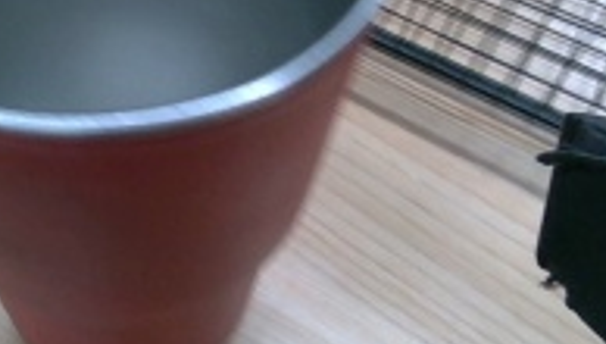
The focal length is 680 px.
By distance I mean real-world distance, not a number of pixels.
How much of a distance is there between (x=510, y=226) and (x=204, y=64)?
4.83 inches

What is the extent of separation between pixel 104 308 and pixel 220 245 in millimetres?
26

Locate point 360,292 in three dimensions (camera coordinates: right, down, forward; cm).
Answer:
(1.6, 3.5, 21.3)

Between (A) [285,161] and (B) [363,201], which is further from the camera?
(B) [363,201]

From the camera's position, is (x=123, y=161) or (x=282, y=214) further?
(x=282, y=214)

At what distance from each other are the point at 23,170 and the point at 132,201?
0.015 metres

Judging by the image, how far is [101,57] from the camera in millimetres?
156

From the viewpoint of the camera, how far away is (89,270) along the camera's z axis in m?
0.105

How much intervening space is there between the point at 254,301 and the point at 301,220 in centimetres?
3.1

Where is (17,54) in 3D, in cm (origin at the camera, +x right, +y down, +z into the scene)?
(-6.5, -2.6, 14.4)

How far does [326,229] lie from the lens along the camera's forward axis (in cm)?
22.2

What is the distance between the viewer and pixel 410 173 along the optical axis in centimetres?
23.9

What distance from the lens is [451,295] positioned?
0.218 m

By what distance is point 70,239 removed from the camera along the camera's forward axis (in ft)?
0.319

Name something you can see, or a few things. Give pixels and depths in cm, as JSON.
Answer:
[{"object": "red cup", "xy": [104, 132], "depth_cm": 7.8}]

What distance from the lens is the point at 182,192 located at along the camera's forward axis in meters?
0.092

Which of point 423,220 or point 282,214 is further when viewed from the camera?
point 423,220

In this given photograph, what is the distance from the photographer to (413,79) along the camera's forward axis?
26.3 cm
